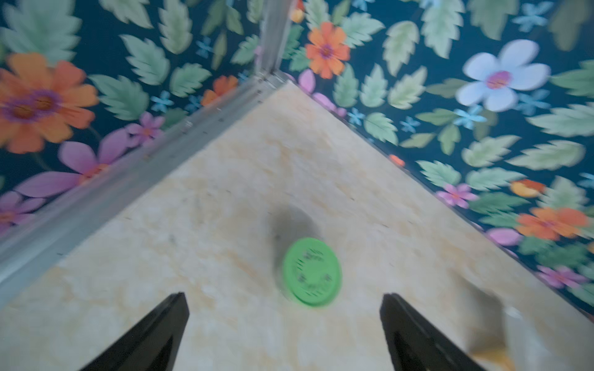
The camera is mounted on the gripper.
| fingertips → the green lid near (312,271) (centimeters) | 14.1 |
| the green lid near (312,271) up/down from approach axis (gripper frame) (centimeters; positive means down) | 9.4 |
